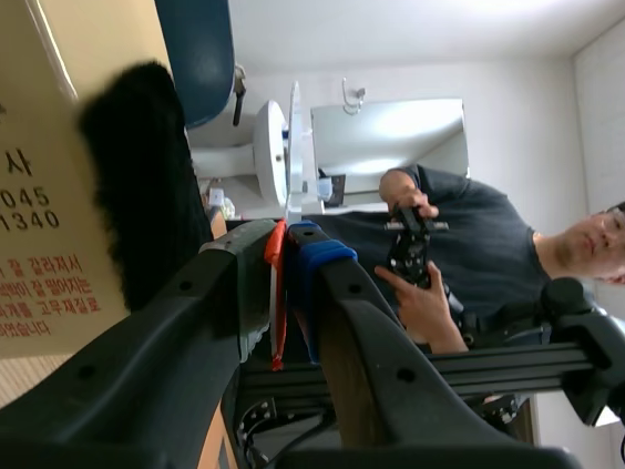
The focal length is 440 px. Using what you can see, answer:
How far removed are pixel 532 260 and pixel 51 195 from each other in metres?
1.090

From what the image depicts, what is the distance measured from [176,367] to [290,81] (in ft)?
8.861

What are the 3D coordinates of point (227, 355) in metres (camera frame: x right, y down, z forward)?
(-0.019, 0.027, 0.097)

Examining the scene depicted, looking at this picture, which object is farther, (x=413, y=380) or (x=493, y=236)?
(x=493, y=236)

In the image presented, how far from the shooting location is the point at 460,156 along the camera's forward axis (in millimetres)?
2616

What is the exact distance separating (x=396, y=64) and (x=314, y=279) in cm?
271.2

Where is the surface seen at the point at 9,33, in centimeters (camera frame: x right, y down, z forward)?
(-7.2, -4.8, 10.3)

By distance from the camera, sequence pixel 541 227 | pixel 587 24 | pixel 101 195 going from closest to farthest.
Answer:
1. pixel 101 195
2. pixel 587 24
3. pixel 541 227

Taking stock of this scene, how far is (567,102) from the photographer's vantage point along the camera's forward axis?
2.513 m

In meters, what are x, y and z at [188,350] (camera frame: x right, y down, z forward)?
(-0.022, 0.021, 0.078)

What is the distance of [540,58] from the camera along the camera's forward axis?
2527 millimetres

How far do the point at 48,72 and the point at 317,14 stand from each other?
2.141 metres

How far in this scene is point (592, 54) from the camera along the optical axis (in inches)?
92.65

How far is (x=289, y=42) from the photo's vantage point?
2.244m

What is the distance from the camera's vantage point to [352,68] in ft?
8.490

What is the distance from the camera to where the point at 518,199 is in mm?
2528

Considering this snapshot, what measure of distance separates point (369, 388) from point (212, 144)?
2.444m

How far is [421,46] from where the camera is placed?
2.336m

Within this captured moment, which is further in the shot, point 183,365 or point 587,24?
point 587,24

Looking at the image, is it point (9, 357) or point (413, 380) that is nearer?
point (413, 380)

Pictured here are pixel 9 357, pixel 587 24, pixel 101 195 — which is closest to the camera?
pixel 101 195

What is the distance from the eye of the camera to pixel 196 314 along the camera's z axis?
7.9 centimetres

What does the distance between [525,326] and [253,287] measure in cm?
94.0
